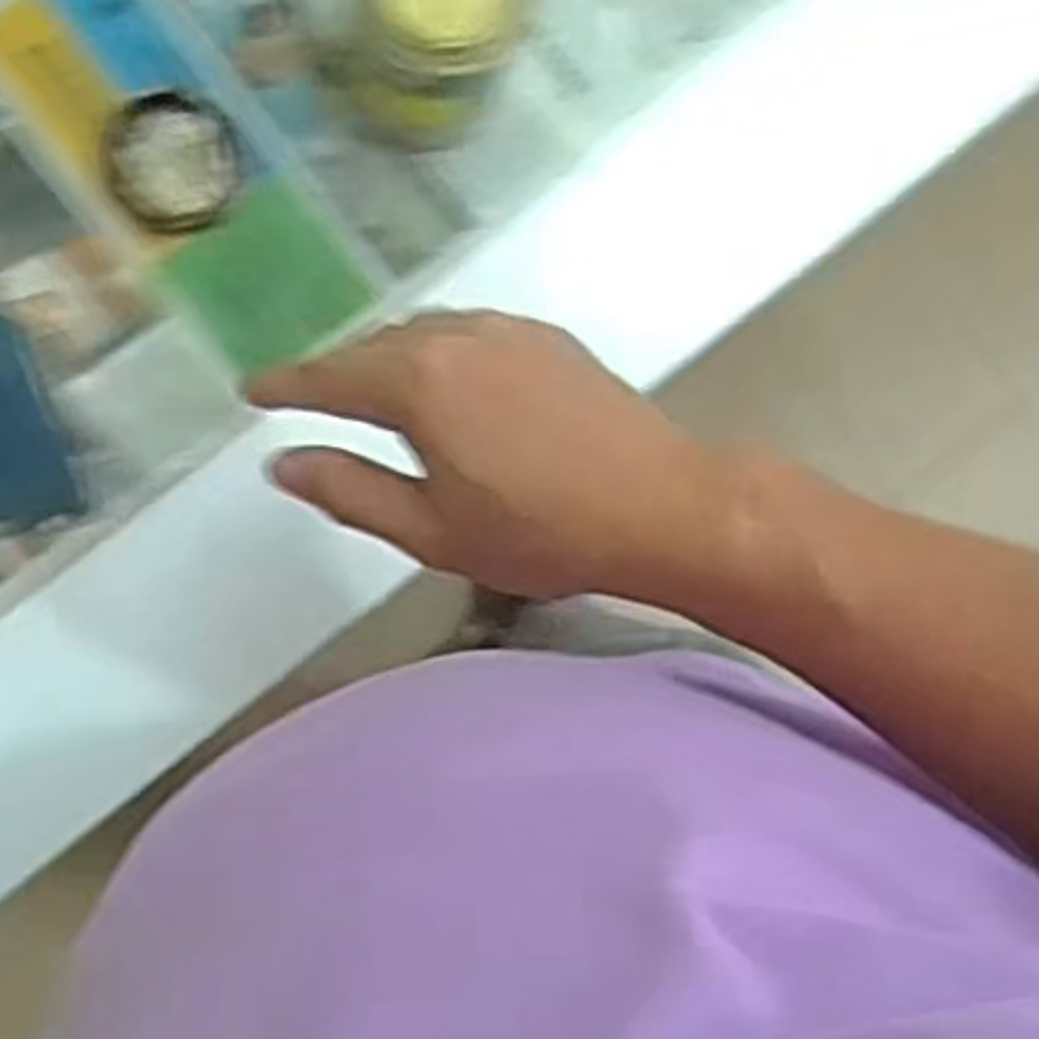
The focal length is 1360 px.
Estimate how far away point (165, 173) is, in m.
0.585
